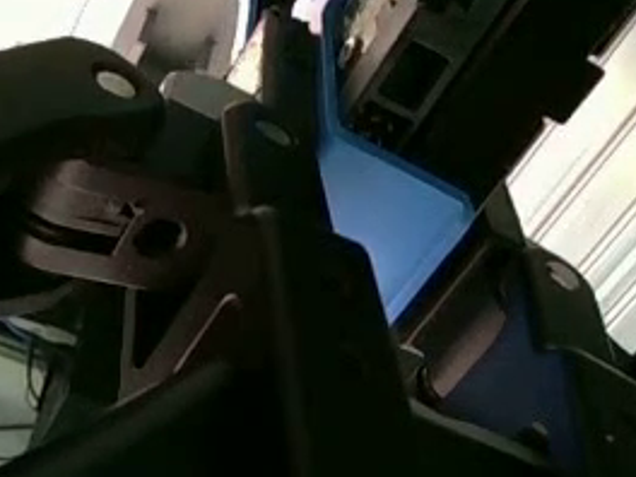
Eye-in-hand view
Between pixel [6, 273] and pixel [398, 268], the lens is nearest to pixel [6, 273].
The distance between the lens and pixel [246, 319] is 9 centimetres.
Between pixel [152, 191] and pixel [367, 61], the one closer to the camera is pixel [152, 191].
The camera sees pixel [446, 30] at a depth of 12 centimetres.
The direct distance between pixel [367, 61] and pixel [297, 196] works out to 3 centimetres.
